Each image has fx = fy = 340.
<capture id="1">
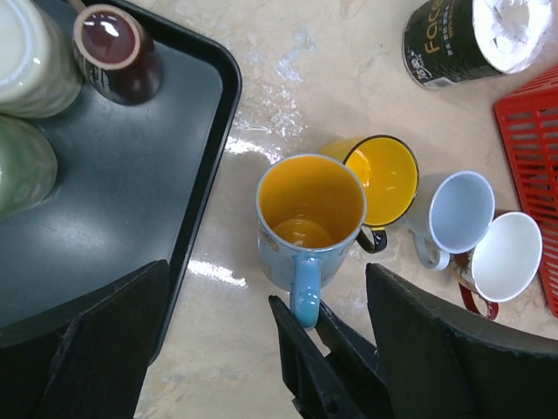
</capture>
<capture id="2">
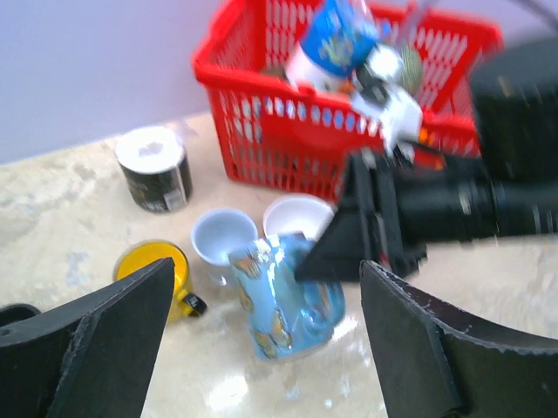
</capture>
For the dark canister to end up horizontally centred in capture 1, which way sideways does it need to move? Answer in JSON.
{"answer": "left"}

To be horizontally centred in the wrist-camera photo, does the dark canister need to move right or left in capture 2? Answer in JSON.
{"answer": "right"}

